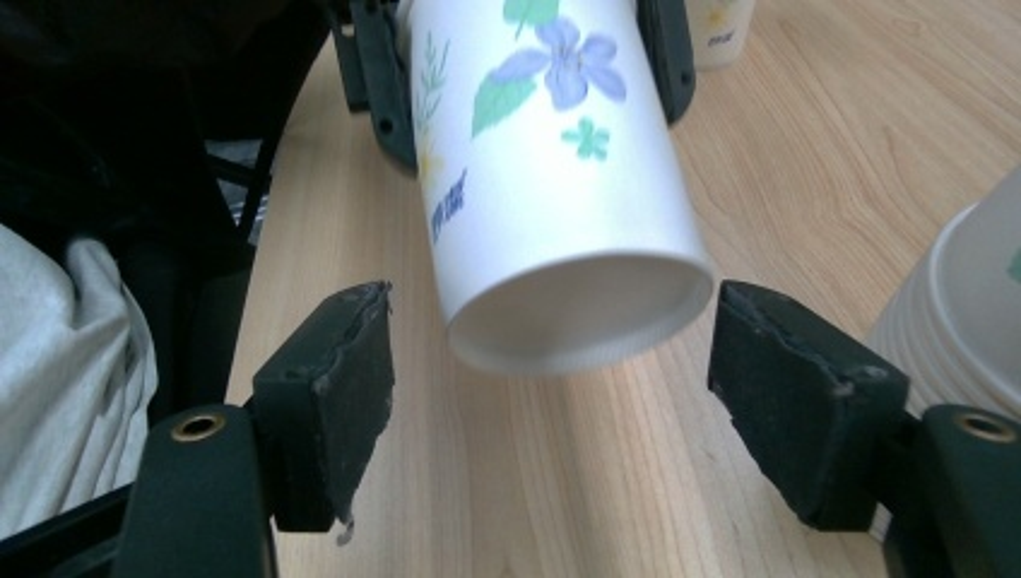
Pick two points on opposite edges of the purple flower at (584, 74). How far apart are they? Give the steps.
Real span ≈ 2.0 cm
Opposite edges: (527, 48), (624, 92)
Apparent span = sqrt((624 - 527)^2 + (92 - 48)^2) = 107 px
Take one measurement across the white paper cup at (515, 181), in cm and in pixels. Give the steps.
Real span ≈ 5.0 cm
Opposite edges: (424, 198), (673, 153)
Apparent span = sqrt((673 - 424)^2 + (198 - 153)^2) = 253 px
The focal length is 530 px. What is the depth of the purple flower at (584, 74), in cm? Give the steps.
Depth = focal length * real span / apparent span = 530 * 2.0 / 107 = 9.9 cm
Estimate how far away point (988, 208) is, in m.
0.10
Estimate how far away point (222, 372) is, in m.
0.31
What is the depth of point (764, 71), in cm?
31.3
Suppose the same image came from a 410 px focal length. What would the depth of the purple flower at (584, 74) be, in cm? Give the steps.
Depth = focal length * real span / apparent span = 410 * 2.0 / 107 = 7.7 cm
